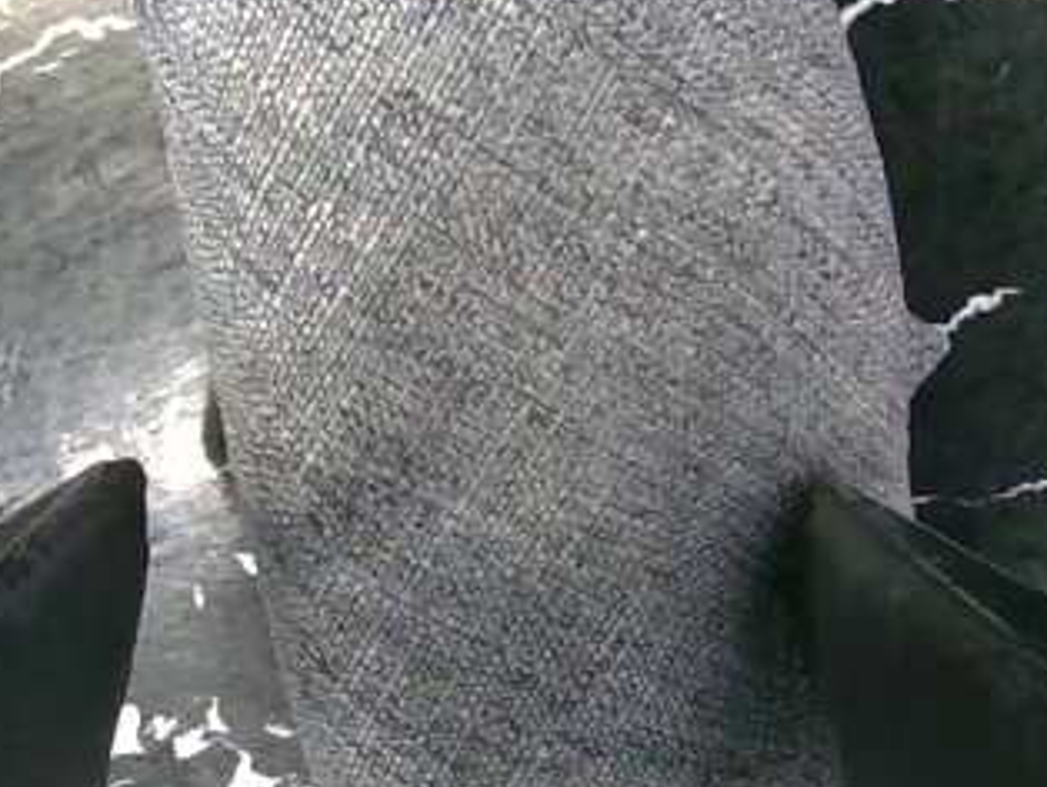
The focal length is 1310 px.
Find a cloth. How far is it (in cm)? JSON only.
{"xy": [518, 131], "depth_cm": 12.5}
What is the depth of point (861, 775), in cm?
12.4
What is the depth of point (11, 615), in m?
0.110
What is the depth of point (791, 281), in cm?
13.4
